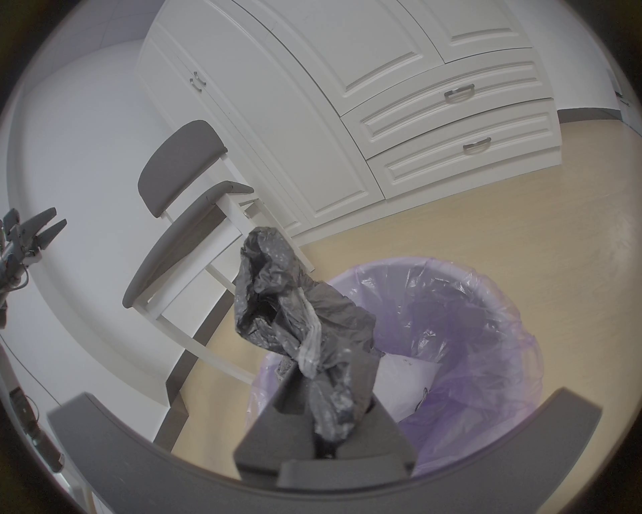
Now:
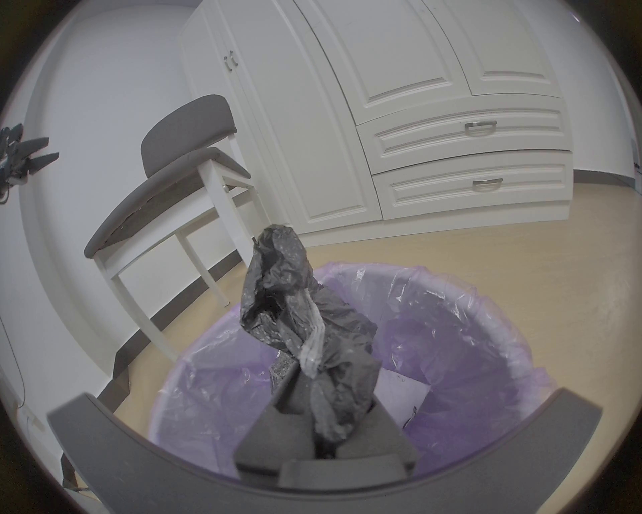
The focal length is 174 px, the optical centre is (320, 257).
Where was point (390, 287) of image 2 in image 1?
[409, 273]
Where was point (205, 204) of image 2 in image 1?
[232, 233]
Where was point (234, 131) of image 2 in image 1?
[224, 150]
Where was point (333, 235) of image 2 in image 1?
[341, 223]
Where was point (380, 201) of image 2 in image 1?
[379, 182]
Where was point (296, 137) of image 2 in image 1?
[284, 140]
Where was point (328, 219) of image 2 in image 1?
[333, 209]
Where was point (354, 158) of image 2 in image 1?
[345, 147]
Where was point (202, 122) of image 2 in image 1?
[192, 150]
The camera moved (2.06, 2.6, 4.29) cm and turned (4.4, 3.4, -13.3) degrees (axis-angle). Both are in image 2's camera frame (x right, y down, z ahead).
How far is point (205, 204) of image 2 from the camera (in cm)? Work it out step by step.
Same point in image 1: (232, 233)
Lens distortion: too large to triangulate
Depth ~ 23.8 cm
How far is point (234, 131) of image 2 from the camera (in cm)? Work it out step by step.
Same point in image 1: (224, 150)
Lens distortion: too large to triangulate
Depth ~ 47.7 cm
